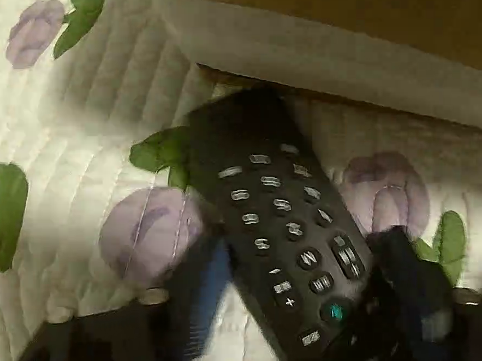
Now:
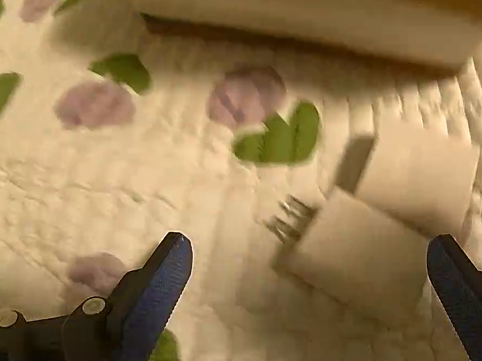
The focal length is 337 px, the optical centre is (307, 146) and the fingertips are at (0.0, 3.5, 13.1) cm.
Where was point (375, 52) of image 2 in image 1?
out of view
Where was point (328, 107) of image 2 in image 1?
[472, 211]
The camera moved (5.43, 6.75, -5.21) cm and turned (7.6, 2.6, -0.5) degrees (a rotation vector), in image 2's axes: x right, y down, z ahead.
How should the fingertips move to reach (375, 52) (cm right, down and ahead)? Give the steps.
Same point in image 1: out of view, so can't triangulate
Depth ≈ 18.3 cm
Right of the camera ≈ 3.8 cm
Down from the camera ≈ -5.4 cm
From the fingertips = (right, down, depth) − fingertips = (3.8, -5.4, 18.3) − (0.0, 3.5, 13.1) = (3.8, -8.9, 5.2) cm
Between the fingers? no
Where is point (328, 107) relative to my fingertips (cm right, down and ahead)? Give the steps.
Same point in image 1: (472, 211)
Lens distortion: significant, but it mostly cancels in the depth
Without the rotation = (472, 211) rotated by (-7.6, -2.6, 0.5) degrees = (458, 258)
Shift in y = 258 − 107 = 151 px
Pixels from centre = 258 − 146 = 112 px
Depth = (focal length × move down − pixels from centre × move ahead) / shift = (337 × 6.75 − 112 × (-5.21)) / 151 = (2274.75 − (-583.52)) / 151 = 2858.27 / 151 = 18.9 cm
Right of the camera = (x − centre x) × depth / focal length = (328 − 307) × 18.9 / 337 = 1.2 cm
Down from the camera = (y − centre y) × depth / focal length = (107 − 146) × 18.9 / 337 = -2.2 cm
From the fingertips = (right, down, depth) − fingertips = (1.2, -2.2, 18.9) − (0.0, 3.5, 13.1) = (1.2, -5.7, 5.8) cm
Between the fingers? no
